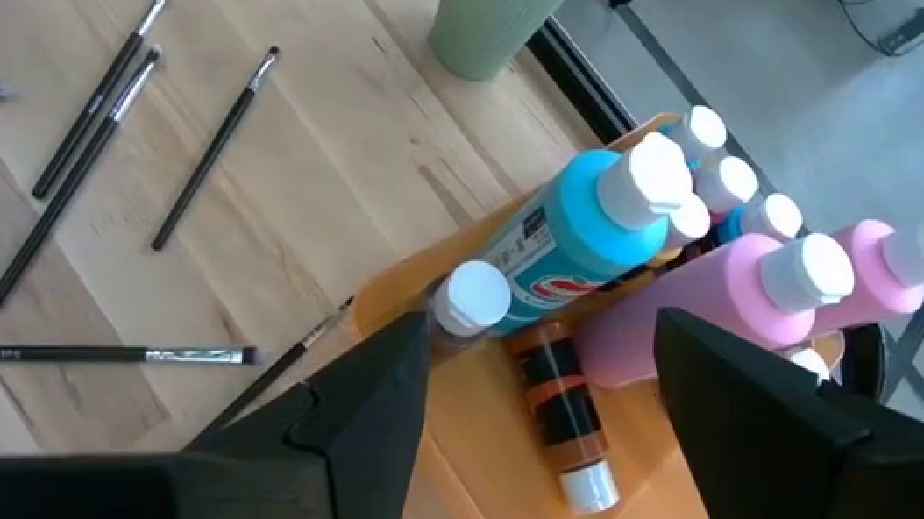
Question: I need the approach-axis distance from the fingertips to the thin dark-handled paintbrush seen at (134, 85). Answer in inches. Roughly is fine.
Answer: 8 inches

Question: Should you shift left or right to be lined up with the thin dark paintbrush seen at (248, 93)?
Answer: Left

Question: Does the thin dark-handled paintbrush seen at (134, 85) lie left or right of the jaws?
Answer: Left

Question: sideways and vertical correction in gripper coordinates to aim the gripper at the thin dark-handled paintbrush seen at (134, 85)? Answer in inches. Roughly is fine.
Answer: 8 inches to the left, then 1 inch up

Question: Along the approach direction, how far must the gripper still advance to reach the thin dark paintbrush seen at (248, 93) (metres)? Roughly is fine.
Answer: 0.23 metres

